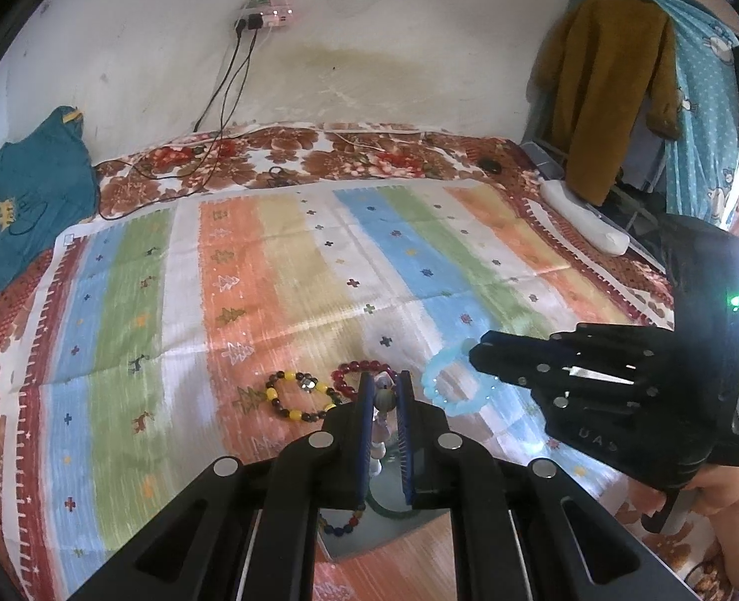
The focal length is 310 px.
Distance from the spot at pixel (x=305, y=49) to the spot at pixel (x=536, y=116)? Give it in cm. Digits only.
105.4
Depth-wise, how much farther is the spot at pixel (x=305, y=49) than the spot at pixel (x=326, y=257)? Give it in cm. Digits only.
17.0
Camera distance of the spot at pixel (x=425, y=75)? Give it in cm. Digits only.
86.6
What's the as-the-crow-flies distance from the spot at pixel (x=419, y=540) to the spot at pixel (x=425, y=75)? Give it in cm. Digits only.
123.0
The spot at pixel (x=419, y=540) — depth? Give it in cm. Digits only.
22.8
